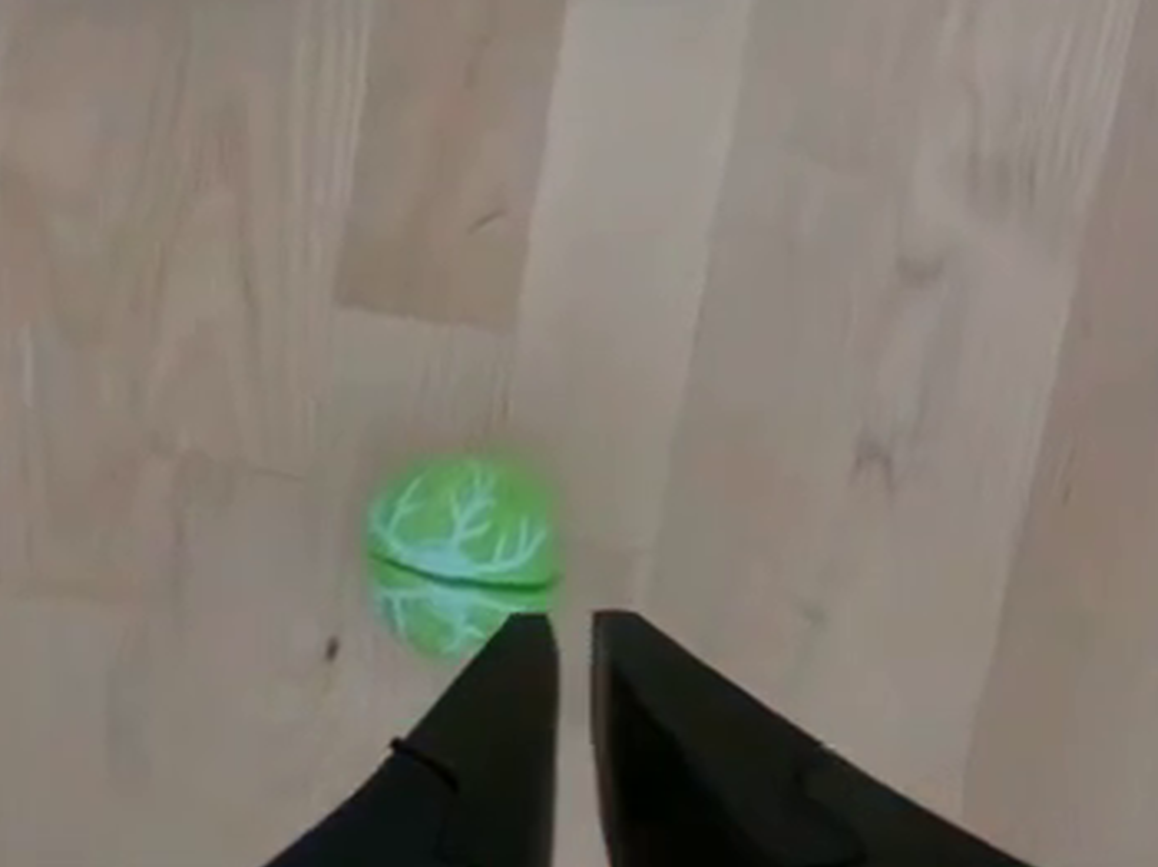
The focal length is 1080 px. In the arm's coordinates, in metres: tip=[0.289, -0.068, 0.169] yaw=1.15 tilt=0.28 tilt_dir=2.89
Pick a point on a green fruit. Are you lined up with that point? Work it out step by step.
Green fruit: at (461, 544)
Spot straight below the gripper: (540, 498)
Gap right in the picture ≈ -0.018 m
Gap up in the picture ≈ -0.010 m
Picture right, in the arm's axes = (cos(yaw), sin(yaw)) = (cos(1.15), sin(1.15)) = (0.408, 0.913)
Picture up, in the arm's axes = (-sin(yaw), cos(yaw)) = (-0.913, 0.408)
Move = gap right × picture right + gap up × picture up = -0.018 × (0.408, 0.913) + (-0.010) × (-0.913, 0.408) = (0.002, -0.021) m
New position = tip + move = (0.289, -0.068) + (0.002, -0.021) = (0.291, -0.089) m
Distance to move = √(0.002² + (-0.021)²) = 0.021 m
Lined up (within 0.02 m)? 0.021 ≥ 0.02, so no
